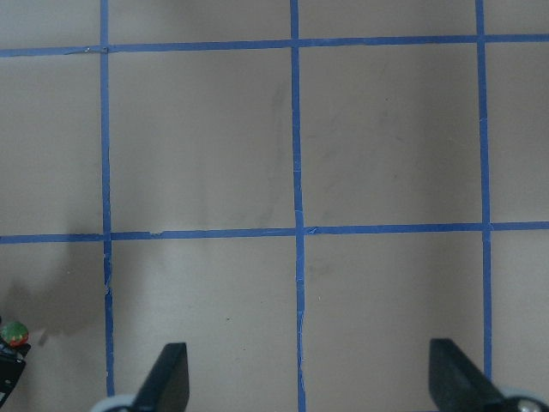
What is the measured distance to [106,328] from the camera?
19.91 inches

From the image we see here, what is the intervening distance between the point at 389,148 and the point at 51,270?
456mm

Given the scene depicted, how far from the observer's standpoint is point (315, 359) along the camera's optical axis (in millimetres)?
507

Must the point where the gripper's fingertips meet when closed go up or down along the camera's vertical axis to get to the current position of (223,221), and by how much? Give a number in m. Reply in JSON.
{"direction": "up", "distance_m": 0.040}

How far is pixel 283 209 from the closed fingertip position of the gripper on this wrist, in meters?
0.349

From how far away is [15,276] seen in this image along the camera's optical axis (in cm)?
50.5

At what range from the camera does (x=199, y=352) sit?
1.661ft

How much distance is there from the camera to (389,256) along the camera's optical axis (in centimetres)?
50.6

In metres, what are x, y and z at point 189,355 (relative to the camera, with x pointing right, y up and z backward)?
(-0.110, -0.189, -0.506)

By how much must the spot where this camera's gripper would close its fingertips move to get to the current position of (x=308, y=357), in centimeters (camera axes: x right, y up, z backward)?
(2.9, -13.3, -34.6)

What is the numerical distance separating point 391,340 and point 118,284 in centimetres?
35.4

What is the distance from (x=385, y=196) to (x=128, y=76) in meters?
0.359

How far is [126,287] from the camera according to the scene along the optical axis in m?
0.505

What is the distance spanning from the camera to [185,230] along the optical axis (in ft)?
1.656

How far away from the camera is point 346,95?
0.504 m

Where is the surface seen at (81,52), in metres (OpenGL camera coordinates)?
(-0.246, 0.196, -0.503)

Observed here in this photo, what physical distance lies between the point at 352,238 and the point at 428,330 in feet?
0.502

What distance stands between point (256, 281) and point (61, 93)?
1.125ft

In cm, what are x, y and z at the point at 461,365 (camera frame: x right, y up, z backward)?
(5.8, -4.9, -12.3)

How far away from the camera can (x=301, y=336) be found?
506 mm

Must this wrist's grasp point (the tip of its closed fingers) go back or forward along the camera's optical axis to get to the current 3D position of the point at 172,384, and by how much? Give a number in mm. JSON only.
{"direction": "back", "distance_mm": 35}

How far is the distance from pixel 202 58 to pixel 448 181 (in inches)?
13.67
